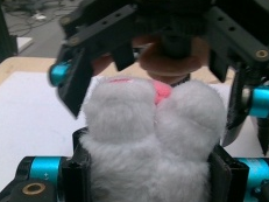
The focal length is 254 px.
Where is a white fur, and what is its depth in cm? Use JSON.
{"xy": [145, 169], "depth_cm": 8.2}
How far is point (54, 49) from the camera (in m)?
2.303
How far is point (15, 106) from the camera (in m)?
0.481
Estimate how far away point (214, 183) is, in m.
0.083
